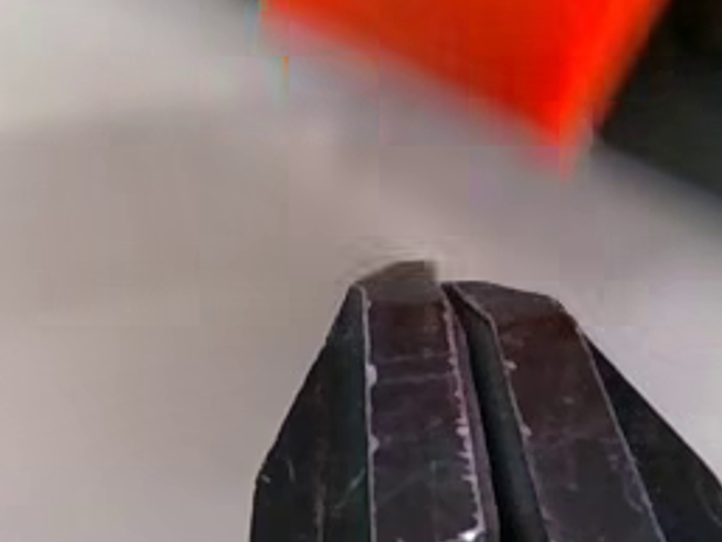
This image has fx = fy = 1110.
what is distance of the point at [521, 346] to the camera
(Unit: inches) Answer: ~2.9in.
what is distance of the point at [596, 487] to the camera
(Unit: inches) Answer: ~2.5in.
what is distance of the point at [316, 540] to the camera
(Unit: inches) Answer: ~2.4in.
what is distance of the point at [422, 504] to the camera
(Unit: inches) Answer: ~2.4in.
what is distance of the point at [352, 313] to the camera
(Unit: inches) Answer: ~2.9in.
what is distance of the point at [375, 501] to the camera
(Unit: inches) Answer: ~2.4in.
